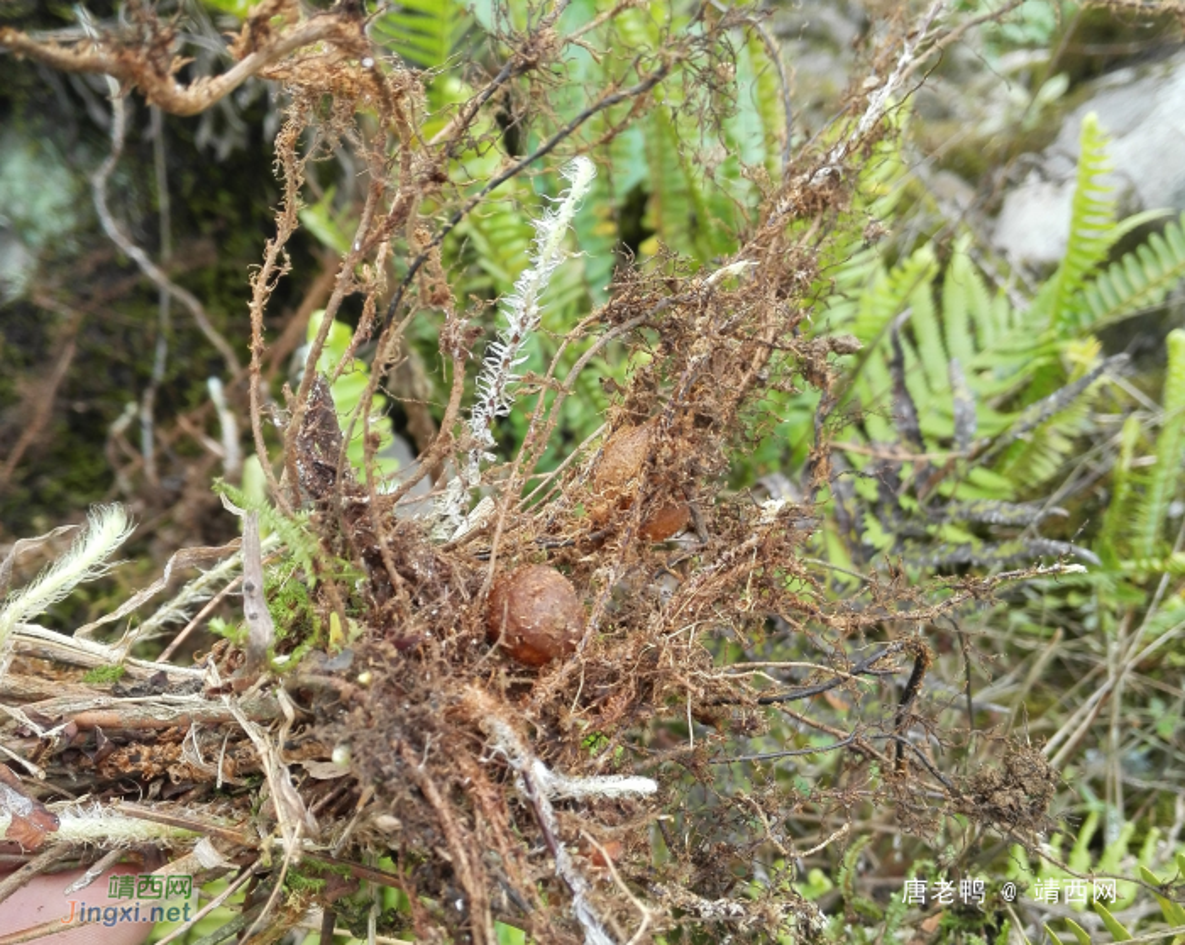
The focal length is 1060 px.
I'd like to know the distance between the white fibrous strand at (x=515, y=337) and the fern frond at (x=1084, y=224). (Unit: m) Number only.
0.221

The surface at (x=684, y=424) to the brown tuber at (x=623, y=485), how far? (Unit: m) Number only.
0.017

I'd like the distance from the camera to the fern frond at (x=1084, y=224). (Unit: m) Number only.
0.336

